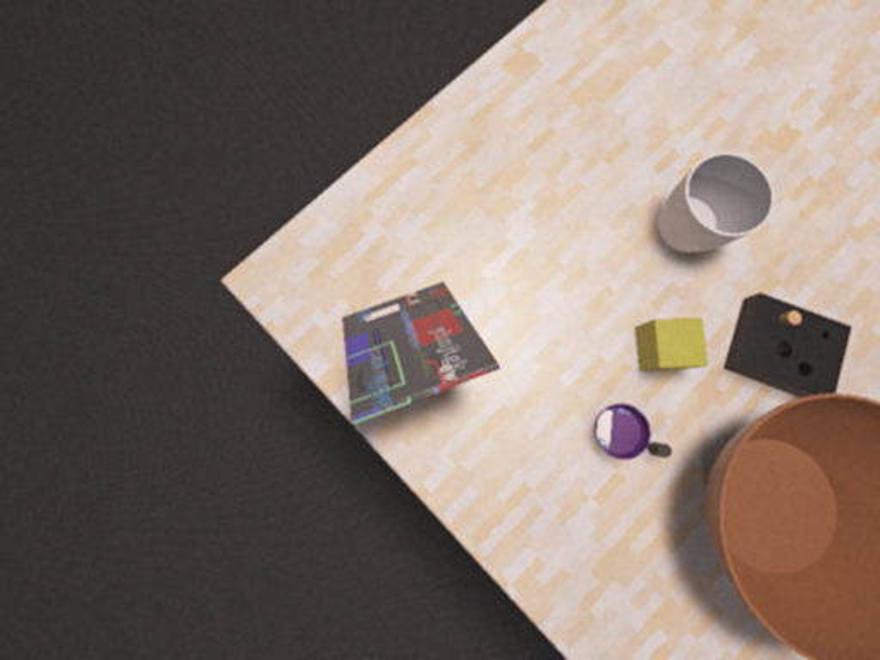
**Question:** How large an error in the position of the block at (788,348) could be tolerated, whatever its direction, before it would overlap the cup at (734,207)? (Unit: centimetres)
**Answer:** 6.4

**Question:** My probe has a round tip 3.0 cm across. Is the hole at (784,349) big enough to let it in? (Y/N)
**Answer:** N.

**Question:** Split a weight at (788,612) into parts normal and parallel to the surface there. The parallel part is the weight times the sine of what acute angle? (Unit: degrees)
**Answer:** 64

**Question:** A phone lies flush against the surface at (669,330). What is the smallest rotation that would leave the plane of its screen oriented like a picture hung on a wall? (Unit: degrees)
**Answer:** 90

